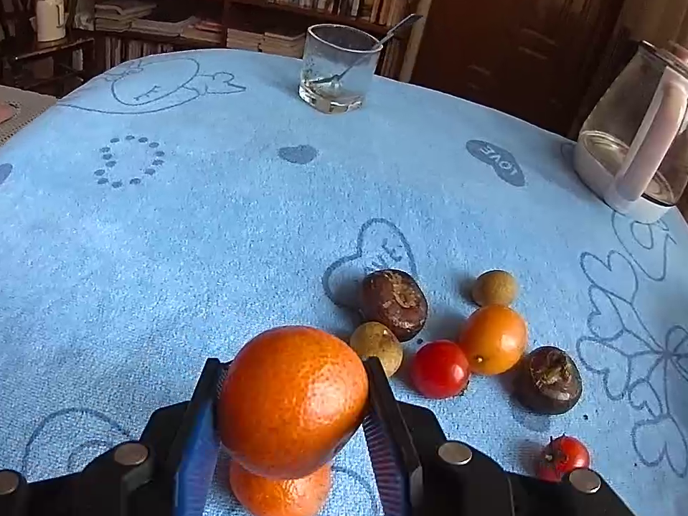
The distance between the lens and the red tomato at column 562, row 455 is one hundred sixty-six millimetres.
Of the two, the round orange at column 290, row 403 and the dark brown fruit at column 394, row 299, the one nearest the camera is the round orange.
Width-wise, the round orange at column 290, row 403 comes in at thirty-three millimetres.
